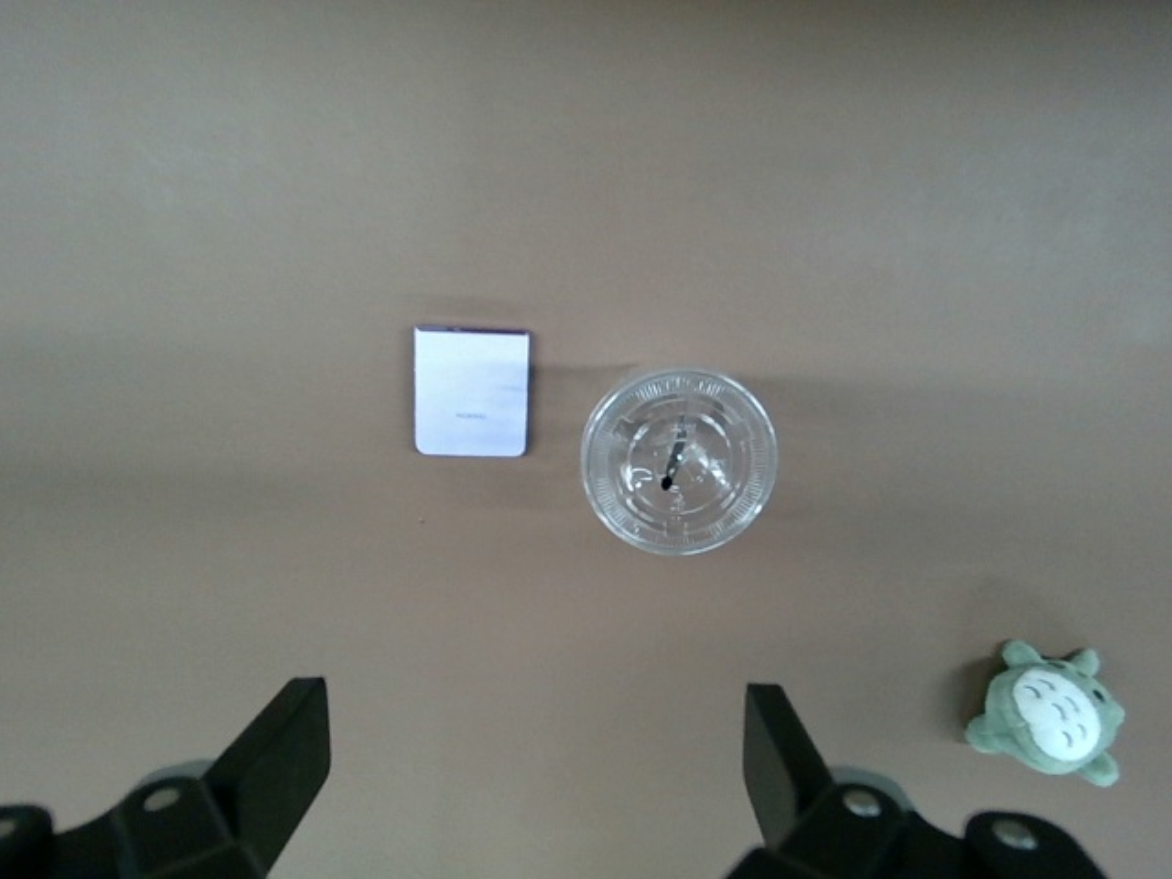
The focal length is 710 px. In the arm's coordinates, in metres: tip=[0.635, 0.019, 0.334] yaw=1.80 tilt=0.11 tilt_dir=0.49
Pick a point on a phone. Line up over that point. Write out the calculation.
Phone: pixel (473, 392)
Going straight down, the gripper lands at: (555, 420)
Gap right in the picture ≈ -0.056 m
Gap up in the picture ≈ 0.021 m
Picture right, in the arm's axes = (cos(yaw), sin(yaw)) = (cos(1.80), sin(1.80)) = (-0.227, 0.974)
Picture up, in the arm's axes = (-sin(yaw), cos(yaw)) = (-0.974, -0.227)
Move = gap right · picture right + gap up · picture up = -0.056 · (-0.227, 0.974) + 0.021 · (-0.974, -0.227) = (-0.008, -0.059) m
New position = tip + move = (0.635, 0.019) + (-0.008, -0.059) = (0.627, -0.040) m
Distance to move = √((-0.008)² + (-0.059)²) = 0.060 m
Lined up already (within 0.02 m)? 0.060 ≥ 0.02, so no
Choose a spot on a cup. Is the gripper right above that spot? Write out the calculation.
Cup: pixel (680, 462)
Going straight down, the gripper lands at: (555, 420)
Gap right in the picture ≈ 0.065 m
Gap up in the picture ≈ 0.004 m
Picture right, in the arm's axes = (cos(yaw), sin(yaw)) = (cos(1.80), sin(1.80)) = (-0.227, 0.974)
Picture up, in the arm's axes = (-sin(yaw), cos(yaw)) = (-0.974, -0.227)
Move = gap right · picture right + gap up · picture up = 0.065 · (-0.227, 0.974) + 0.004 · (-0.974, -0.227) = (-0.019, 0.062) m
New position = tip + move = (0.635, 0.019) + (-0.019, 0.062) = (0.616, 0.081) m
Distance to move = √((-0.019)² + 0.062²) = 0.065 m
Lined up (within 0.02 m)? 0.065 ≥ 0.02, so no
